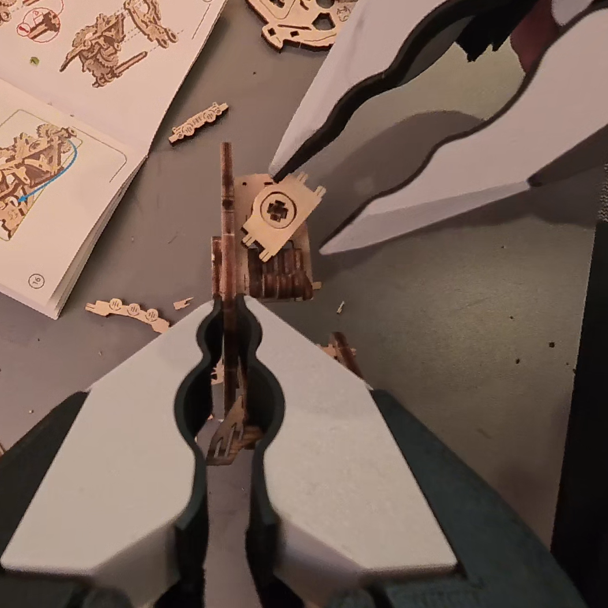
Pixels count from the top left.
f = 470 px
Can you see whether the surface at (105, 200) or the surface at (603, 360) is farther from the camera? The surface at (603, 360)
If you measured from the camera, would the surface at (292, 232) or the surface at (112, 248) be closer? The surface at (292, 232)
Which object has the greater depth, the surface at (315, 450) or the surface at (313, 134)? The surface at (313, 134)
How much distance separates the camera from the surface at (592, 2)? 149 mm
